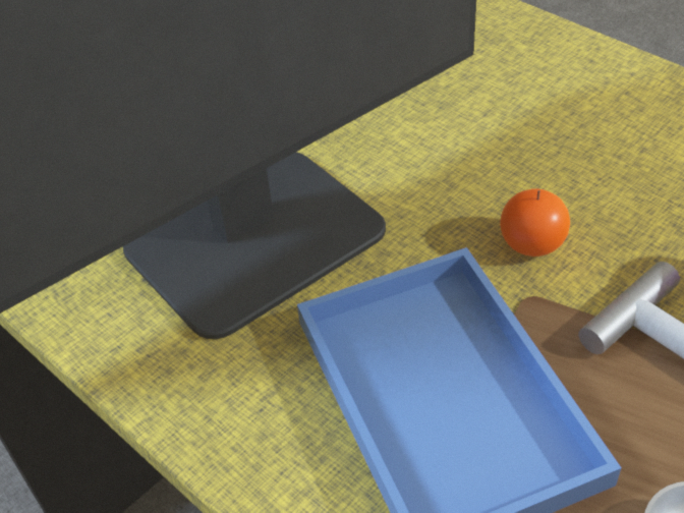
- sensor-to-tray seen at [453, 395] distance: 0.76 m
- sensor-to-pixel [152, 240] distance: 0.90 m
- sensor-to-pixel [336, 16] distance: 0.80 m
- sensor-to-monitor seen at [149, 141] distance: 0.75 m
